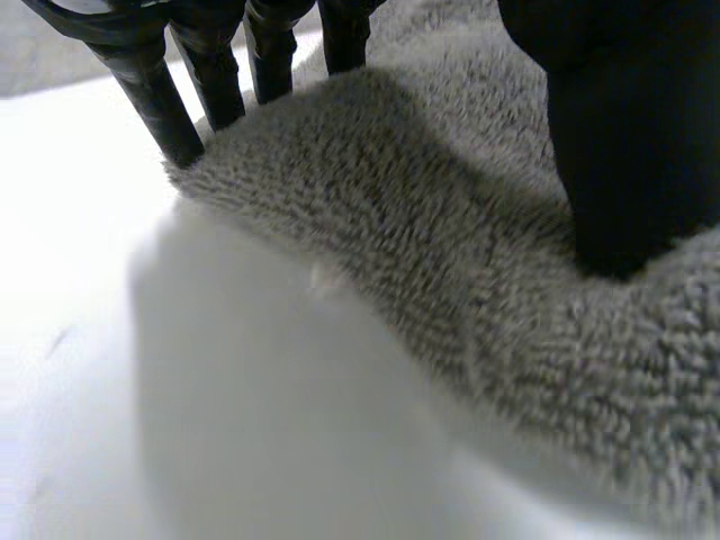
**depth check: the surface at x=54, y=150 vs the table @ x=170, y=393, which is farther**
the surface at x=54, y=150

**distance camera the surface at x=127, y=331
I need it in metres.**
approx. 0.122 m

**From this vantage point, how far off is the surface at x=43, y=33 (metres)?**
approx. 0.479 m

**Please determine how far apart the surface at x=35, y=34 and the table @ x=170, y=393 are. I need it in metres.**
approx. 0.562 m

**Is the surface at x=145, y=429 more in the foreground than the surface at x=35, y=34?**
yes

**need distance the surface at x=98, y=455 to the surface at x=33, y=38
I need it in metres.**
approx. 0.568 m

